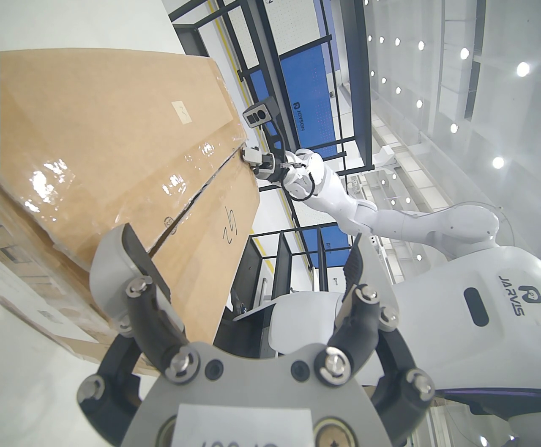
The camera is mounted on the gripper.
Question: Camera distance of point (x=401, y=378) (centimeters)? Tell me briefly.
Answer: Estimated at 6.4 cm.

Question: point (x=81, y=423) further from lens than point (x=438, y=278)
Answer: No

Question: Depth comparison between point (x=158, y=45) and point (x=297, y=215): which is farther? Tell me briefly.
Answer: That would be point (x=297, y=215).

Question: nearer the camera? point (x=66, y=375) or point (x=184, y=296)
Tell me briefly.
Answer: The nearer one is point (x=184, y=296).

